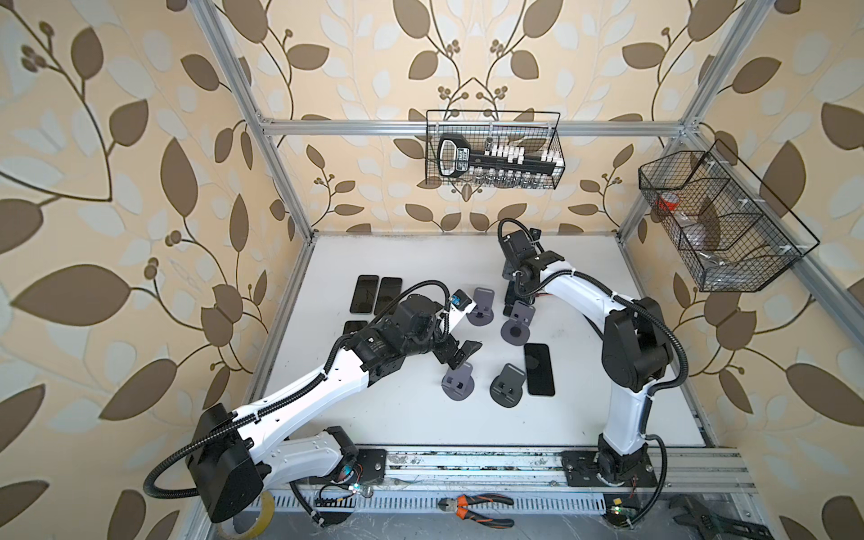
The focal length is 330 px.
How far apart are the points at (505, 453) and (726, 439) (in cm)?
55.0
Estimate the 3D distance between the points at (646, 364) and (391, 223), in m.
0.946
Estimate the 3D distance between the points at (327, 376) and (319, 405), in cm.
4.1
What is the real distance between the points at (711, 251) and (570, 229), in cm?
45.5
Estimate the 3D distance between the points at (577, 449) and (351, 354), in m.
0.597
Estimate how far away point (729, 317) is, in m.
0.807
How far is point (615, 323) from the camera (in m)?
0.503
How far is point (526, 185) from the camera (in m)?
0.907
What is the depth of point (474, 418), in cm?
83.2
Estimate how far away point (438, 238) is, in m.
1.230
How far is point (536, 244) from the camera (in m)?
0.840
